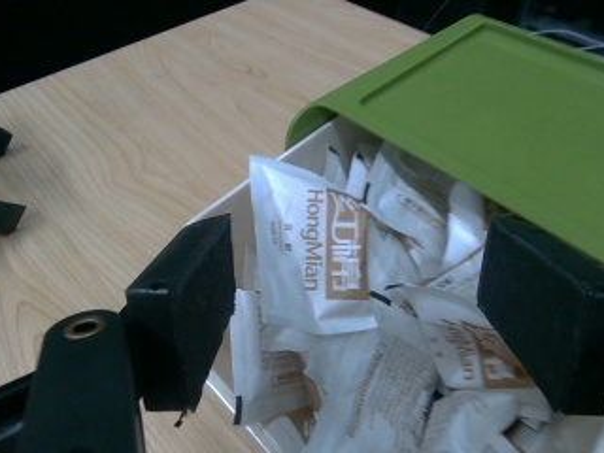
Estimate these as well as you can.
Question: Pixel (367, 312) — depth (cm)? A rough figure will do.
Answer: 15 centimetres

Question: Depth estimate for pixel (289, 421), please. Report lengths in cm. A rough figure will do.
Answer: 16 centimetres

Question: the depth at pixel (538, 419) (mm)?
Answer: 140 millimetres

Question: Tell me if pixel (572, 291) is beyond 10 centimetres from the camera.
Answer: no

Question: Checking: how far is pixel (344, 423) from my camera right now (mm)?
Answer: 147 millimetres

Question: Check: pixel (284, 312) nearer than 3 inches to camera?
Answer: no

